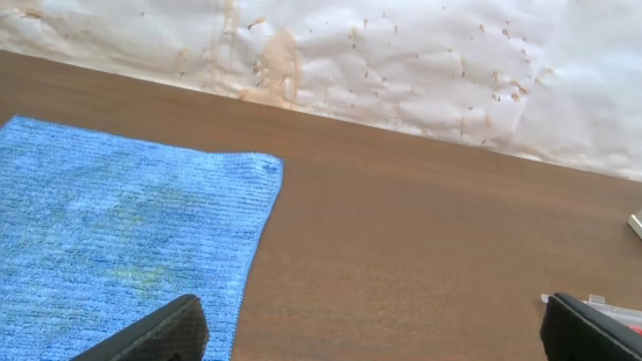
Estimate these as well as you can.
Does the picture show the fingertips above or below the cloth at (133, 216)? below
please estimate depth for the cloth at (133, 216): 33.5 cm
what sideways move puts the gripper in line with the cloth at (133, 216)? left 22.0 cm
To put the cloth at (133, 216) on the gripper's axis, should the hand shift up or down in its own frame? down
